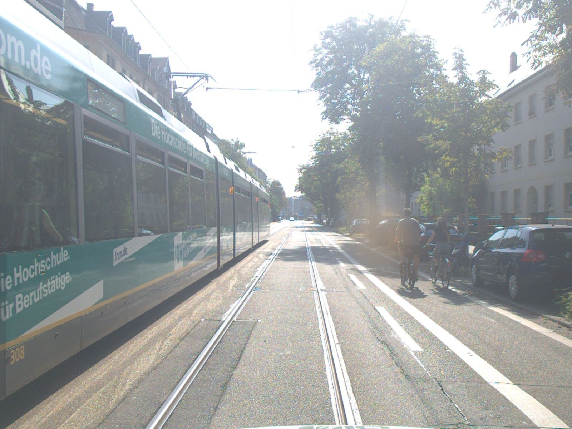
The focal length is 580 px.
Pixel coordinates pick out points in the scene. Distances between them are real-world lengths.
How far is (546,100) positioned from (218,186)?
7994 mm

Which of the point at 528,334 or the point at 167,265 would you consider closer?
the point at 528,334

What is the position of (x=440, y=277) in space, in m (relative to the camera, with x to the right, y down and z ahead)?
(3.84, 1.49, 14.12)

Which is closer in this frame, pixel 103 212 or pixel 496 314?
pixel 103 212

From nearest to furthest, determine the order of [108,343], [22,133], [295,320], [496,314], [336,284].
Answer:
[22,133]
[108,343]
[295,320]
[496,314]
[336,284]

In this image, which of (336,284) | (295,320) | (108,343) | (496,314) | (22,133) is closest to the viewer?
(22,133)

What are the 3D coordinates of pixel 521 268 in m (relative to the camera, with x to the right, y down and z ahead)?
(4.66, 1.02, 11.23)

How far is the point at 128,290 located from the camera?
22.8 feet

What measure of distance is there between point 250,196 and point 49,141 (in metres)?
14.7

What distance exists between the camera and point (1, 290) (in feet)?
13.7

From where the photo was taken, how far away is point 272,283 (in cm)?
1382

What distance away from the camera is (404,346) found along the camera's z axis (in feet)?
22.7

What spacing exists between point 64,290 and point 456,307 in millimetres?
7609

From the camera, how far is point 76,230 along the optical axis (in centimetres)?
551

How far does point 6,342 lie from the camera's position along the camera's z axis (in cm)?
420

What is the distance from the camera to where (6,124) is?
4268 millimetres

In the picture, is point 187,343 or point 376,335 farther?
point 376,335

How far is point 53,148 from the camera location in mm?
10212

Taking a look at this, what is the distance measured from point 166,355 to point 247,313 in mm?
2841

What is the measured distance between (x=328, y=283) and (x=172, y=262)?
5503 millimetres

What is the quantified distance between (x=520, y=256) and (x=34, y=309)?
9.51 m

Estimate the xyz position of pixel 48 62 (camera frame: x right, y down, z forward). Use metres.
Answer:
(-1.98, -1.21, 4.92)

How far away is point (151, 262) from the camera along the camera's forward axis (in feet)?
26.0
